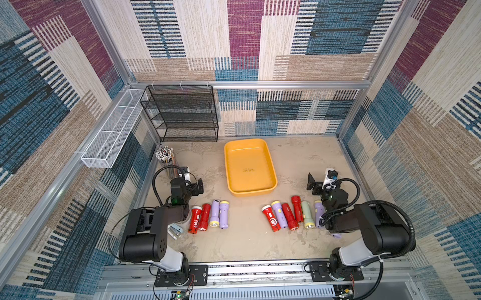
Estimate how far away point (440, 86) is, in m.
0.626
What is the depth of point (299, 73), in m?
0.940
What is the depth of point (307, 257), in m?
0.792
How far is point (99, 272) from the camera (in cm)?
74.7
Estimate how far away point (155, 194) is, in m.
0.750
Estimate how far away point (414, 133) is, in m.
0.723
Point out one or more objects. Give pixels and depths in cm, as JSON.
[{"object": "black mesh shelf rack", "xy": [179, 113], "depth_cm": 111.7}]
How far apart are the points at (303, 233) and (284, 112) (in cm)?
67.0
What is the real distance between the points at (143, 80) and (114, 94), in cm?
16.1
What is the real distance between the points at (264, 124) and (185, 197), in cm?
67.6
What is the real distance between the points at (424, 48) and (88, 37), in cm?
122.6
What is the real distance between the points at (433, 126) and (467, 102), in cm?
11.2
